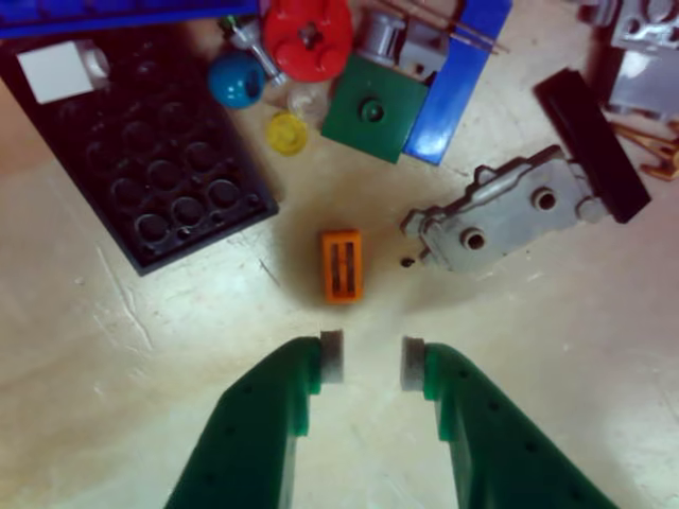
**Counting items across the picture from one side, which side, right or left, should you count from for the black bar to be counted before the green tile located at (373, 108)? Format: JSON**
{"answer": "right"}

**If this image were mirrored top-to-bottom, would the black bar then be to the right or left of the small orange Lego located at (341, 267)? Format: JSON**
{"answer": "right"}

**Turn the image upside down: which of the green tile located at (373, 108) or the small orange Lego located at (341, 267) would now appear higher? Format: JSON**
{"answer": "the small orange Lego"}

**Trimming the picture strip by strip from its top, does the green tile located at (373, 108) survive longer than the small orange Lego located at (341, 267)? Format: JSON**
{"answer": "no"}

